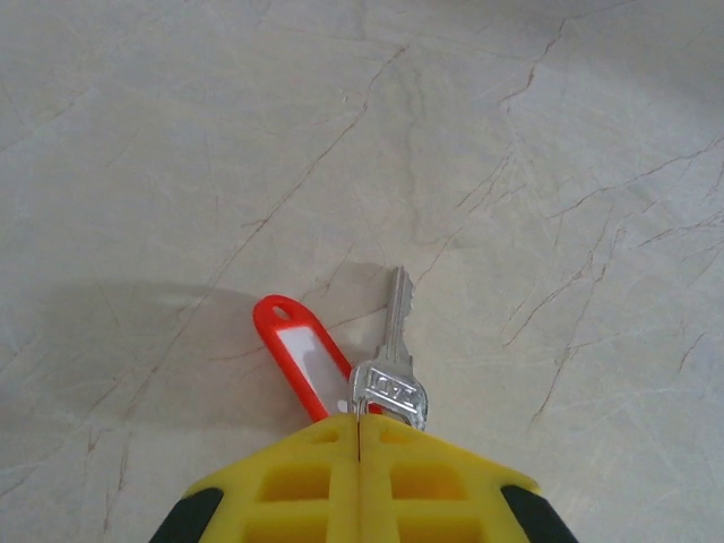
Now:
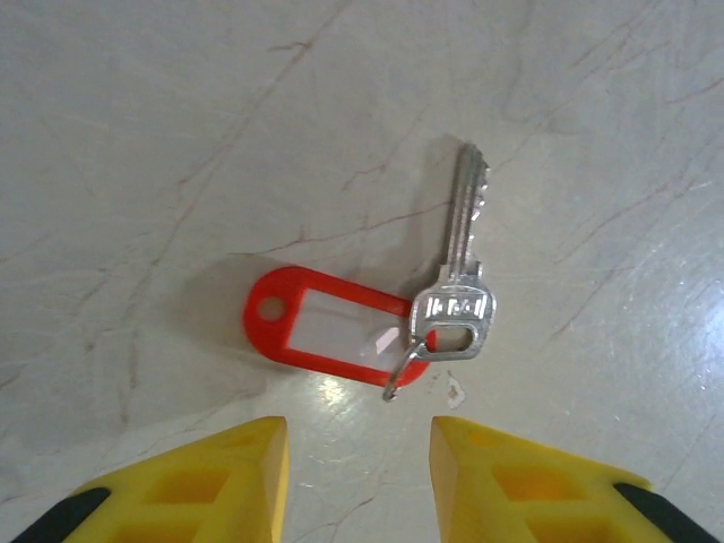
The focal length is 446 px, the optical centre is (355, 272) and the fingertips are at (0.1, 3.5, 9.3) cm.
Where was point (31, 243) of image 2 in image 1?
[68, 362]
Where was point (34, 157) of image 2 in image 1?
[85, 304]
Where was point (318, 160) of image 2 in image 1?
[278, 285]
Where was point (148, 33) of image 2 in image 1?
[166, 228]
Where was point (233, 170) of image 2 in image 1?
[216, 298]
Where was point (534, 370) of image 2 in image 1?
[527, 459]
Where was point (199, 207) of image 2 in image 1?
[191, 326]
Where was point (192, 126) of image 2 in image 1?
[190, 274]
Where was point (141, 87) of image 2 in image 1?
[159, 256]
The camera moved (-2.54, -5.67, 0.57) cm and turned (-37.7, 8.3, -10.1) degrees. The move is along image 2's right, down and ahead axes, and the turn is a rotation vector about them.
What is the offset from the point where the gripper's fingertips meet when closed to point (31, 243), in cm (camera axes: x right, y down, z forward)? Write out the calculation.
Same point in image 1: (68, 362)
Lens distortion: small
Without the rotation = (68, 362) rotated by (37.7, -8.3, 10.1) degrees = (-72, -35)
Shift in y = -35 − 243 = -278 px
Pixels from centre = -35 − 272 = -307 px
Depth = (focal length × move down − pixels from centre × move ahead) / shift = (446 × (-5.67) − (-307) × 0.57) / (-278) = (-2528.82 − (-174.99)) / (-278) = -2353.83 / (-278) = 8.5 cm
Right of the camera = (x − centre x) × depth / focal length = (31 − 355) × 8.5 / 446 = -6.2 cm
Down from the camera = (y − centre y) × depth / focal length = (243 − 272) × 8.5 / 446 = -0.6 cm
Offset = (right, down, depth) − fingertips = (-6.2, -0.6, 8.5) − (0.1, 3.5, 9.3) = (-6.3, -4.1, -0.8) cm
Between the fingers? no
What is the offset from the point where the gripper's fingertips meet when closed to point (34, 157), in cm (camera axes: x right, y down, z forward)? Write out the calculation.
Same point in image 1: (85, 304)
Lens distortion: small
Without the rotation = (85, 304) rotated by (37.7, -8.3, 10.1) degrees = (-74, -126)
Shift in y = -126 − 157 = -283 px
Pixels from centre = -126 − 272 = -398 px
Depth = (focal length × move down − pixels from centre × move ahead) / shift = (446 × (-5.67) − (-398) × 0.57) / (-283) = (-2528.82 − (-226.86)) / (-283) = -2301.96 / (-283) = 8.1 cm
Right of the camera = (x − centre x) × depth / focal length = (34 − 355) × 8.1 / 446 = -5.8 cm
Down from the camera = (y − centre y) × depth / focal length = (157 − 272) × 8.1 / 446 = -2.1 cm
Offset = (right, down, depth) − fingertips = (-5.8, -2.1, 8.1) − (0.1, 3.5, 9.3) = (-5.9, -5.6, -1.2) cm
Between the fingers? no
